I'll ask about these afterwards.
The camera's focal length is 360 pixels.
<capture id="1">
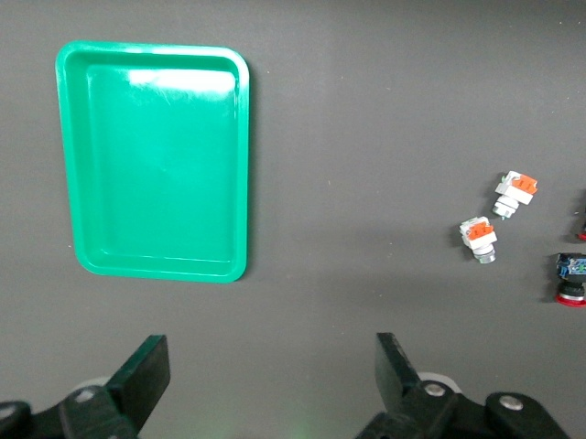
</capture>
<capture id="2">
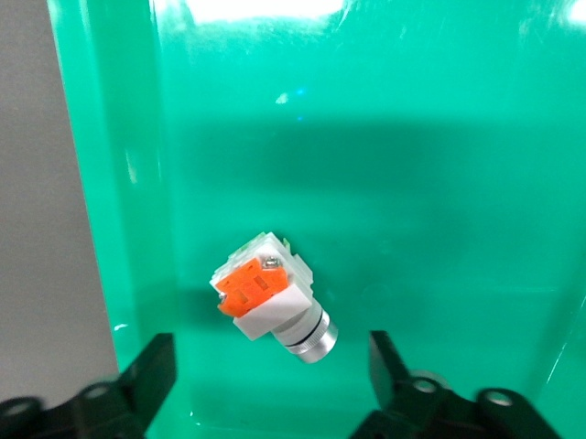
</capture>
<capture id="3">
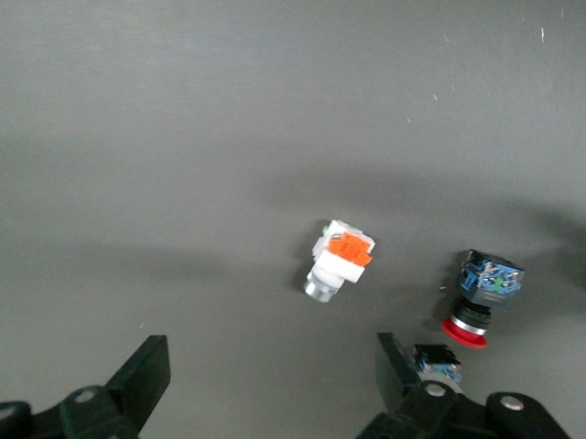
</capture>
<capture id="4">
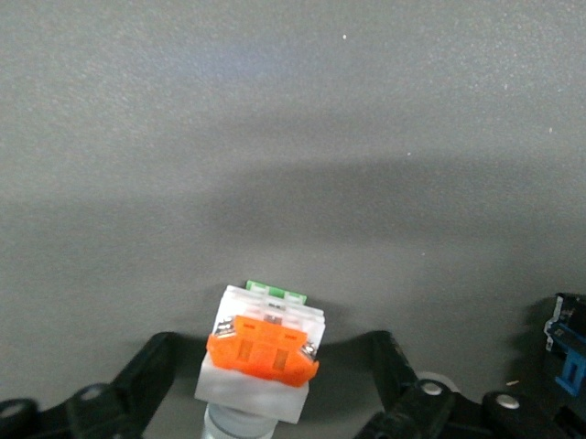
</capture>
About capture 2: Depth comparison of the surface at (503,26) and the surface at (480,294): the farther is the surface at (480,294).
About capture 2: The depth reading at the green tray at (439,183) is 0.167 m.
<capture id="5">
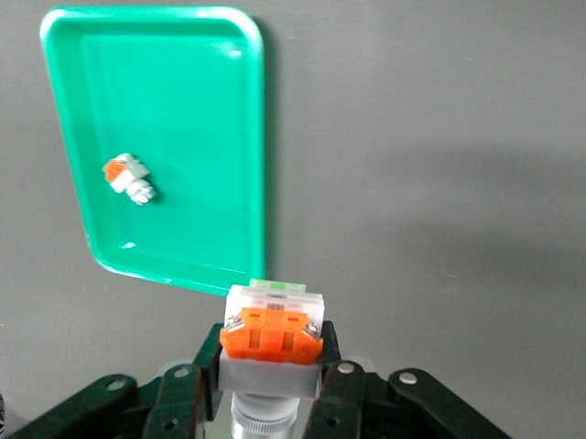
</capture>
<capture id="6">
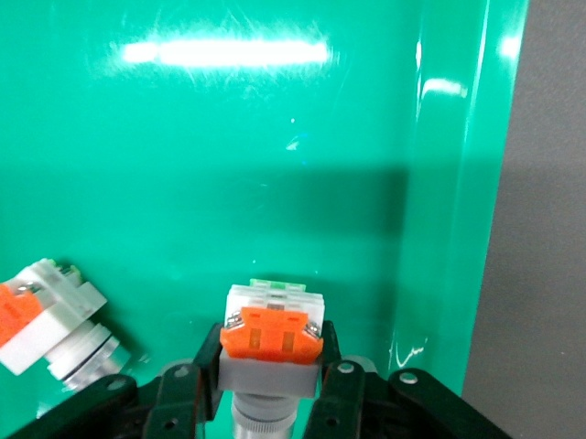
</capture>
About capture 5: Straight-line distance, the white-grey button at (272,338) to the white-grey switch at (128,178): 0.381 m.
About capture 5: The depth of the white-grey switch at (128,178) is 0.436 m.
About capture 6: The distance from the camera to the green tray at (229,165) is 0.157 m.
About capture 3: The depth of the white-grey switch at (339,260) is 0.271 m.
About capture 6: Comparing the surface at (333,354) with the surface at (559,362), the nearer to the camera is the surface at (333,354).
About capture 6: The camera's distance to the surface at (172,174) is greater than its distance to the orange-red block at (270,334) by 0.035 m.
